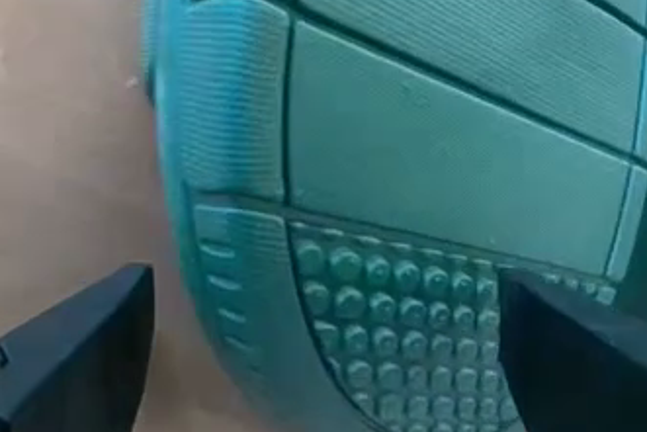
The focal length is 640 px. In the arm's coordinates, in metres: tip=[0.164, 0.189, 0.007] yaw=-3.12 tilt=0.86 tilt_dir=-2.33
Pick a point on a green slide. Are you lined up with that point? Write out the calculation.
Green slide: at (432, 124)
Spot straight below the gripper: (336, 298)
Offset right in the image ≈ -0.002 m
Offset up in the image ≈ 0.025 m
Image right, in the arm's axes = (cos(yaw), sin(yaw)) = (cos(-3.12), sin(-3.12)) = (-1.000, -0.022)
Image up, in the arm's axes = (-sin(yaw), cos(yaw)) = (0.022, -1.000)
Move = offset right × image right + offset up × image up = -0.002 × (-1.000, -0.022) + 0.025 × (0.022, -1.000) = (0.003, -0.025) m
Target = tip + move = (0.164, 0.189) + (0.003, -0.025) = (0.167, 0.164) m
Distance to move = √(0.003² + (-0.025)²) = 0.025 m
Lined up (within 0.02 m)? 0.025 ≥ 0.02, so no
